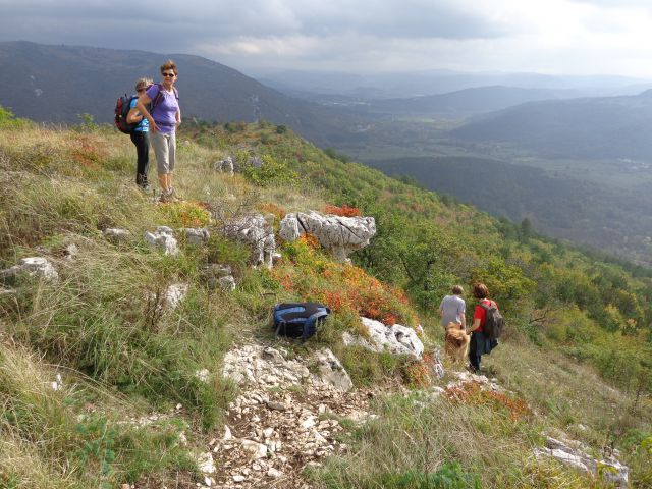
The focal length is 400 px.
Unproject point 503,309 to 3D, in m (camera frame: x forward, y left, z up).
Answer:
(18.91, -8.37, -3.05)

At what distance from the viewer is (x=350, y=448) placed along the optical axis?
3496 millimetres

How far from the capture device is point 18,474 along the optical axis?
7.53ft

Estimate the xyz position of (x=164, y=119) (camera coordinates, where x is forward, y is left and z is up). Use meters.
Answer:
(6.99, 2.81, 2.17)

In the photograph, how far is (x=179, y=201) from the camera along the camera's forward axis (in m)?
7.37

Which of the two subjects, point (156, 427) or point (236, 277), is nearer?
point (156, 427)

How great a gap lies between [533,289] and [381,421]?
2437cm

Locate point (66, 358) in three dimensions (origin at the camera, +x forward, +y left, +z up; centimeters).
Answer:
(358, 231, -101)

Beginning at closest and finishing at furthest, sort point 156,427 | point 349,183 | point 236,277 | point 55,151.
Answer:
1. point 156,427
2. point 236,277
3. point 55,151
4. point 349,183

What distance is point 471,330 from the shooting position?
718 centimetres

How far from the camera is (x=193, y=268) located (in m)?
5.39

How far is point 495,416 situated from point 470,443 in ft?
2.97

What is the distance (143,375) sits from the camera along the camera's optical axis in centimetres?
360

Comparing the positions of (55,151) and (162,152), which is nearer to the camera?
(162,152)

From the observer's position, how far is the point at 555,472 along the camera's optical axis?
3184 millimetres

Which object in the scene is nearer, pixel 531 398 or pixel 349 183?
pixel 531 398

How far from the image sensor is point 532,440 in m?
3.80

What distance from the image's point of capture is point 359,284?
26.1ft

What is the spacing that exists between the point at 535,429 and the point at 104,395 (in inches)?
156

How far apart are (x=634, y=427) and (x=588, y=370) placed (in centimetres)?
986

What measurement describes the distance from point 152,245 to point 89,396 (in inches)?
95.8

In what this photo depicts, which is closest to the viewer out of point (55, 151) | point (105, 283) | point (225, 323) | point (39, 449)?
point (39, 449)

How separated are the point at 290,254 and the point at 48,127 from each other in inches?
397
